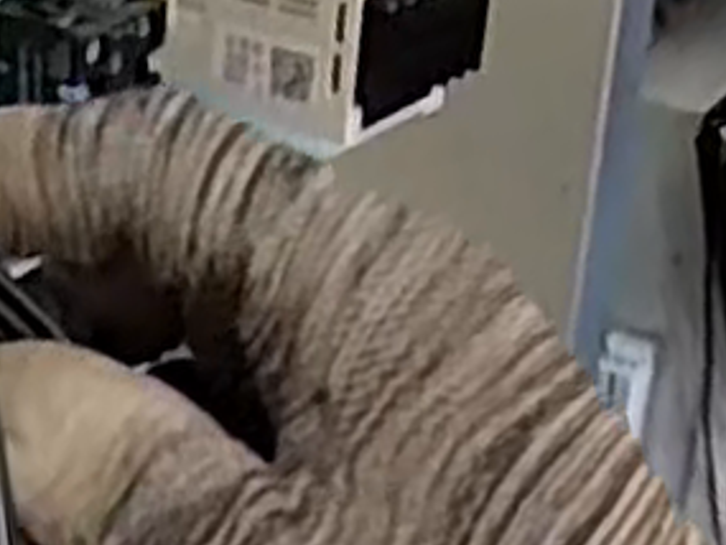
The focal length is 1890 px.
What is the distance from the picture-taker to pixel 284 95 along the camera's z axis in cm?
44.3

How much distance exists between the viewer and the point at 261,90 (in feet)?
1.47

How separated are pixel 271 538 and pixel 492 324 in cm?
3.9

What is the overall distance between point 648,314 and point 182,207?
809 millimetres

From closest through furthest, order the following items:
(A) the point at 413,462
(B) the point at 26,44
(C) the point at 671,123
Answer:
(A) the point at 413,462, (B) the point at 26,44, (C) the point at 671,123

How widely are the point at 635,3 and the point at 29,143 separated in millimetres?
600

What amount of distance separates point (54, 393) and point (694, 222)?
79.2 centimetres

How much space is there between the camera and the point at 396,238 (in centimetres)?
23.7

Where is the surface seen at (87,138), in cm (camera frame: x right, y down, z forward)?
(-3.5, -1.7, 24.0)

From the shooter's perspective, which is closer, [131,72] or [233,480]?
[233,480]

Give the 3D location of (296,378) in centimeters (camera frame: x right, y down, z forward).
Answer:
(-0.8, 1.3, 23.7)

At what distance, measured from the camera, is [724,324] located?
1001 millimetres

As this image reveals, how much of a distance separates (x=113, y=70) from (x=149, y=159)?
166 millimetres

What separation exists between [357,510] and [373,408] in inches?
0.55

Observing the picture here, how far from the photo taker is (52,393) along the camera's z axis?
0.24 m

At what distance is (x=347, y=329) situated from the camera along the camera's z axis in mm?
232

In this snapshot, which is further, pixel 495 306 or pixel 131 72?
pixel 131 72

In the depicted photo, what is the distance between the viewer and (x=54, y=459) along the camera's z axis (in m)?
0.23

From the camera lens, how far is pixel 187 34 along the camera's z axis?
453mm

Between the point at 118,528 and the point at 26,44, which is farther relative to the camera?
the point at 26,44

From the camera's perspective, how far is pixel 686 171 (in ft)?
3.24

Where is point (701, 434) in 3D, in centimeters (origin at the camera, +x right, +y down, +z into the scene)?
(18.2, 8.7, 104.3)

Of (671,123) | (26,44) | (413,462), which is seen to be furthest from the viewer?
(671,123)
